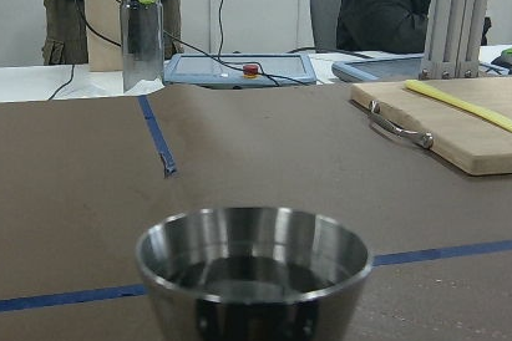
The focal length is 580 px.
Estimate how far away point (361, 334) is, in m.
0.280
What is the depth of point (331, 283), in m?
0.189
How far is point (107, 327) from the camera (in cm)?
28.6
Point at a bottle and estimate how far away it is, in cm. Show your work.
Position in the image: (141, 20)
Opposite edges: (121, 28), (162, 28)
Apparent size = 162 - 121 = 41 px
Physical size: about 6.5 cm
Depth = focal length * physical size / apparent size = 580 * 6.5 / 41 = 92.0 cm
